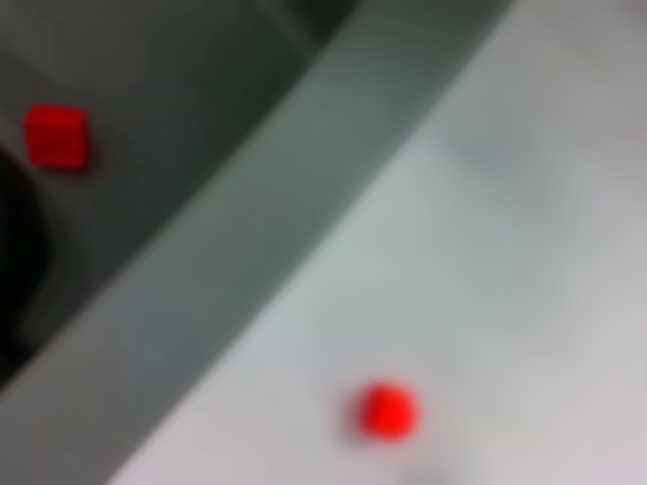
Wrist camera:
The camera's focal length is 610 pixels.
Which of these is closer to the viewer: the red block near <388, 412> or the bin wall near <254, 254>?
the bin wall
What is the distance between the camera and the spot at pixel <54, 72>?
20.6 cm
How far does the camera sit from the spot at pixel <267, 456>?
19.8 cm
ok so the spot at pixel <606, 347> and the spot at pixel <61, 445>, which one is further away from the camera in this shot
the spot at pixel <606, 347>
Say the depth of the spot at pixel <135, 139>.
20.5 cm
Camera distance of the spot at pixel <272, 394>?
20.1 cm
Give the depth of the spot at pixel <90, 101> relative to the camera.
20.6 cm
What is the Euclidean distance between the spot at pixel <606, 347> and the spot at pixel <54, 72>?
21.4 cm
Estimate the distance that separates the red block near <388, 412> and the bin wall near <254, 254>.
15.5 cm
